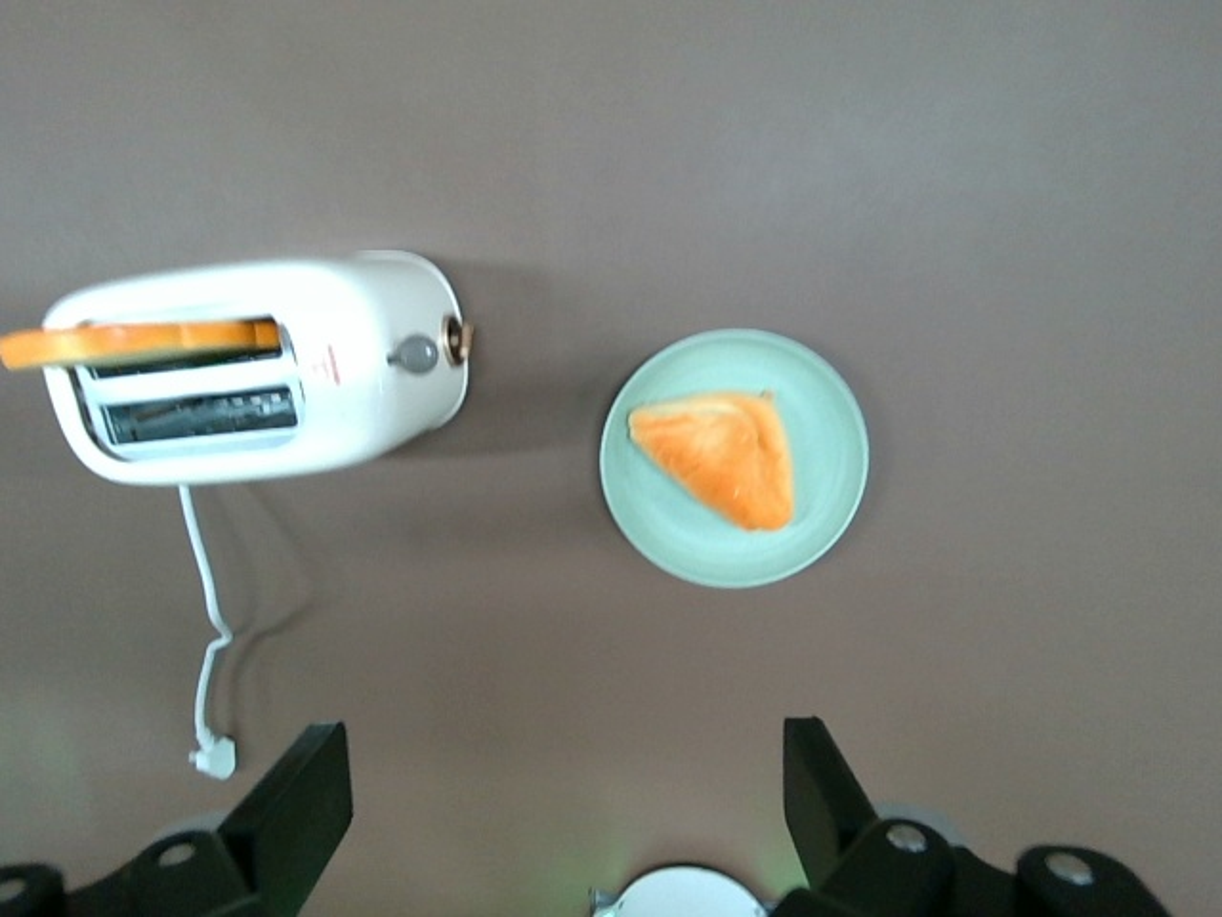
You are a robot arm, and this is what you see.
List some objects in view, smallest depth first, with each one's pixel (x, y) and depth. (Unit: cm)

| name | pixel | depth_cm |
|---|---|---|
| toast slice | [134, 342] | 37.4 |
| white toaster | [369, 358] | 42.6 |
| toast slice | [730, 451] | 53.6 |
| light green plate | [827, 432] | 55.6 |

